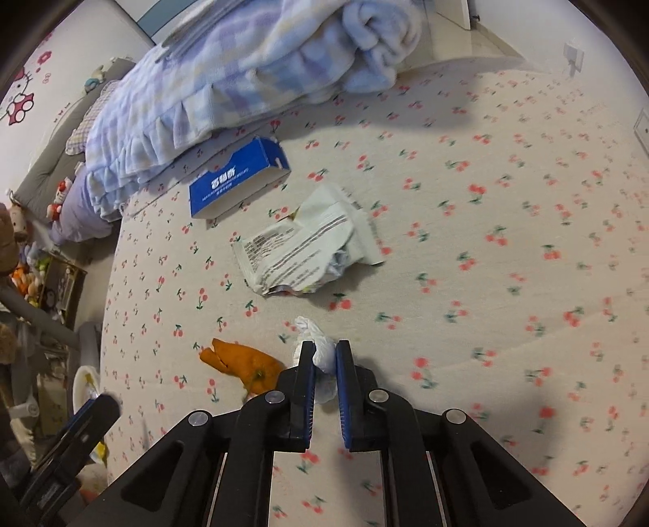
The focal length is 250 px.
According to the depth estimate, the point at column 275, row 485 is 13.0 centimetres from the camera.
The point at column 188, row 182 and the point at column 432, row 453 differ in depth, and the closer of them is the point at column 432, row 453.
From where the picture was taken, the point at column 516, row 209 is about 13.2 centimetres away.
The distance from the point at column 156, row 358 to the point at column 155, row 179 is 27.0 centimetres.
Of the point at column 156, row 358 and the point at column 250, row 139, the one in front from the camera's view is the point at column 156, row 358.
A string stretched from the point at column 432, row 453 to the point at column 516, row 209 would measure 16.2 centimetres.
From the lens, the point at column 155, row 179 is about 29.1 centimetres away.
